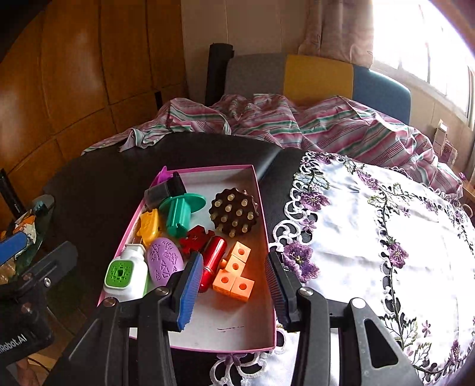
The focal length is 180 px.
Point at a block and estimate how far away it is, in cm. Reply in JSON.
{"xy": [241, 288], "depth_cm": 17.6}
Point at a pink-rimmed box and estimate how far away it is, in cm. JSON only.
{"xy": [223, 323], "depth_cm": 16.1}
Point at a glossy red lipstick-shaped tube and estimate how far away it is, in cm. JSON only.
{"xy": [215, 249], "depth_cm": 20.7}
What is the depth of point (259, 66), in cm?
81.3
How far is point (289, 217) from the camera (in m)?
0.28
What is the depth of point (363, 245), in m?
0.23
